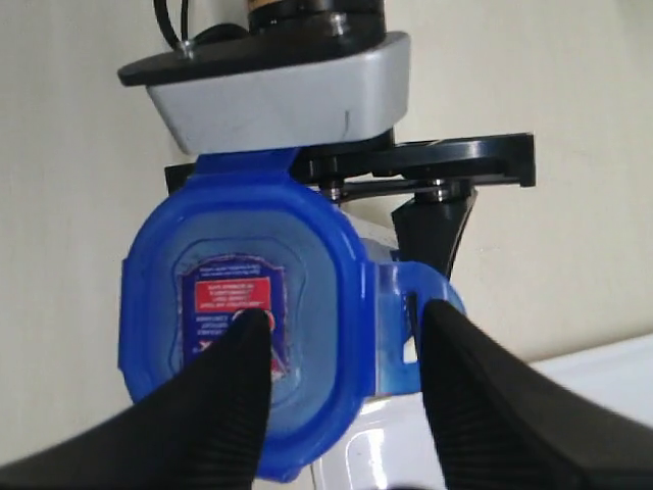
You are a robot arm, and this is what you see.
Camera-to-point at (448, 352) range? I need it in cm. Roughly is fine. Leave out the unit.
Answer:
10
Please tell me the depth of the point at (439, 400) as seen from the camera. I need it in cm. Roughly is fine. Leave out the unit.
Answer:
10
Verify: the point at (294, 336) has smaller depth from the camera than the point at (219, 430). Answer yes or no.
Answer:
No.
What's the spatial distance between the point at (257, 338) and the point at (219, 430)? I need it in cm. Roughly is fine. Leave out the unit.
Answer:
3
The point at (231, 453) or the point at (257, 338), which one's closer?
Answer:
point at (231, 453)
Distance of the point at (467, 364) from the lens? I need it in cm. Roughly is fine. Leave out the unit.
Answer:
9
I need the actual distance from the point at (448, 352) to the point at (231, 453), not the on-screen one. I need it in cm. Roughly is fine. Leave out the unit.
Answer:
4
